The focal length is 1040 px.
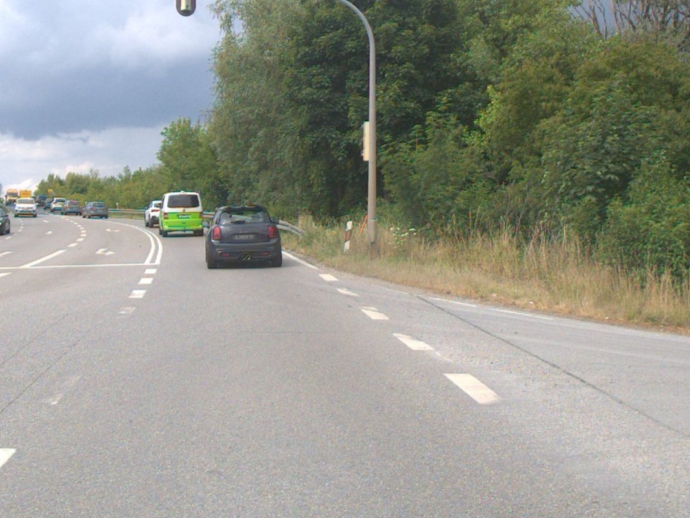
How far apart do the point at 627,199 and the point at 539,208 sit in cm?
358

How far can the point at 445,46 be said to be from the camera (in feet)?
120

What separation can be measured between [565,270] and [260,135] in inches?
1130

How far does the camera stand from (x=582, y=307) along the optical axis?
624 inches

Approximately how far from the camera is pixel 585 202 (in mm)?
19366

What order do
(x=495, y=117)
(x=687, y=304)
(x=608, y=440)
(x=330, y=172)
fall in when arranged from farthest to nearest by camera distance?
(x=330, y=172) > (x=495, y=117) > (x=687, y=304) > (x=608, y=440)

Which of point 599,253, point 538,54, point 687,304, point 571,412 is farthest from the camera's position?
point 538,54

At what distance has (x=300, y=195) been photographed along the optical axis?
46.2 metres

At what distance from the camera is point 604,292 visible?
1619 cm

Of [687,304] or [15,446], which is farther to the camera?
[687,304]

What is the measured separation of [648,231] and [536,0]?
71.7 feet

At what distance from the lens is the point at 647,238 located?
16.8m

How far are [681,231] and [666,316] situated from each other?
2044mm

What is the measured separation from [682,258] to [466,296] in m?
3.42

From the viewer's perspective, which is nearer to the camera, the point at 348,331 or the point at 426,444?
the point at 426,444

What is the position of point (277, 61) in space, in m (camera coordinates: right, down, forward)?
(-2.60, -7.28, 39.97)

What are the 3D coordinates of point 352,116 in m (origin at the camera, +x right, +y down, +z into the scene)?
(0.24, -4.58, 35.13)

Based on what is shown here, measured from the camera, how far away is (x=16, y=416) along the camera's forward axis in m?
7.43

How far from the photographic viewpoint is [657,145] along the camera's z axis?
23.1 metres

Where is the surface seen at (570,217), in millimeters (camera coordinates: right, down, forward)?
(4229, -743, 20001)

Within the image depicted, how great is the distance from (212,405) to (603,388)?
336cm

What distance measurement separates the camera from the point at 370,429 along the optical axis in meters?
7.30

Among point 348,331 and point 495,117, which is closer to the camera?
point 348,331
